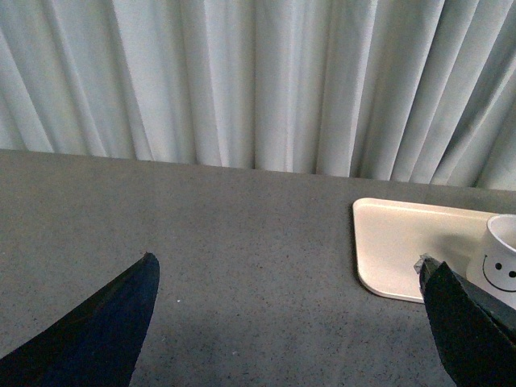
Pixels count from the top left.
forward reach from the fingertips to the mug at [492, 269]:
8.0 inches
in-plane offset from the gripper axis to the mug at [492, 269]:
right: 10.5 inches / down: 7.5 inches
